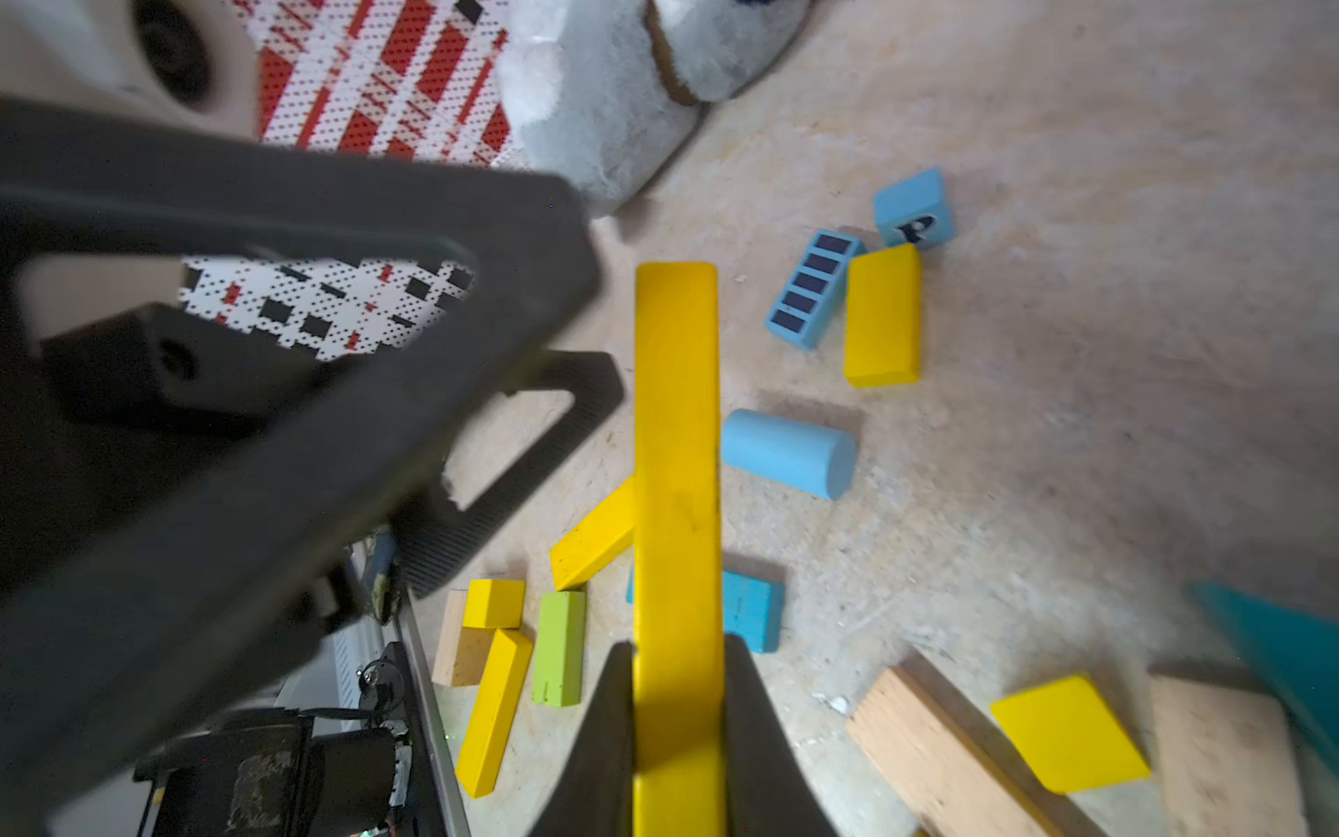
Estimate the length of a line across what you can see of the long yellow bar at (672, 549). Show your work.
Actual size ≈ 1.4 cm
Opposite edges: (634, 550), (720, 549)
Apparent size = √((720 − 634)² + (550 − 549)²) = 86 px
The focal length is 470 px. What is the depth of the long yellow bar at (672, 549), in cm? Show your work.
Depth = focal length × actual size / apparent size = 470 × 1.4 / 86 = 7.7 cm
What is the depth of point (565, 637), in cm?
28.8
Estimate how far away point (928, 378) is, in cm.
21.1
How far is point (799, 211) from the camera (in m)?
0.29
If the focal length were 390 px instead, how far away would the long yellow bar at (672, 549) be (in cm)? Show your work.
Depth = focal length × actual size / apparent size = 390 × 1.4 / 86 = 6.3 cm
